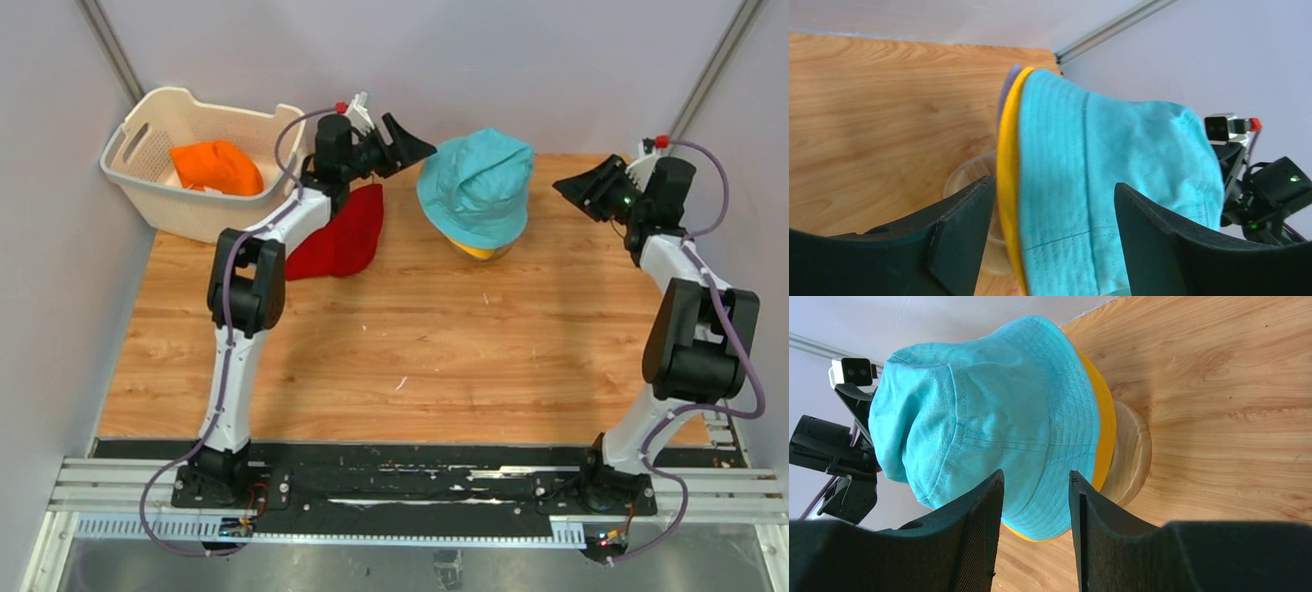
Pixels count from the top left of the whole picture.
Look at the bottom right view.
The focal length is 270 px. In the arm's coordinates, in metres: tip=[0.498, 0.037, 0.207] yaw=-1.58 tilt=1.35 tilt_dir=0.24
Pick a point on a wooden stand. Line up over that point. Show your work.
Wooden stand: pixel (1131, 450)
Spot straight below the gripper: (1185, 506)
Error right in the image ≈ -0.043 m
Error up in the image ≈ 0.068 m
Image right, in the arm's axes = (cos(yaw), sin(yaw)) = (cos(-1.58), sin(-1.58)) = (-0.009, -1.000)
Image up, in the arm's axes = (-sin(yaw), cos(yaw)) = (1.000, -0.009)
Move = error right · image right + error up · image up = -0.043 · (-0.009, -1.000) + 0.068 · (1.000, -0.009) = (0.068, 0.042) m
Goal = tip + move = (0.498, 0.037) + (0.068, 0.042) = (0.566, 0.079) m
Length of the move = √(0.068² + 0.042²) = 0.080 m
Already lined up (within 0.02 m)? 0.080 ≥ 0.02, so no
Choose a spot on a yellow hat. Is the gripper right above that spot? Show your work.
Yellow hat: pixel (1104, 419)
Spot straight below the gripper: (1185, 506)
Error right in the image ≈ -0.016 m
Error up in the image ≈ 0.071 m
Image right, in the arm's axes = (cos(yaw), sin(yaw)) = (cos(-1.58), sin(-1.58)) = (-0.009, -1.000)
Image up, in the arm's axes = (-sin(yaw), cos(yaw)) = (1.000, -0.009)
Move = error right · image right + error up · image up = -0.016 · (-0.009, -1.000) + 0.071 · (1.000, -0.009) = (0.071, 0.015) m
Goal = tip + move = (0.498, 0.037) + (0.071, 0.015) = (0.569, 0.052) m
Length of the move = √(0.071² + 0.015²) = 0.073 m
Lined up (within 0.02 m)? 0.073 ≥ 0.02, so no
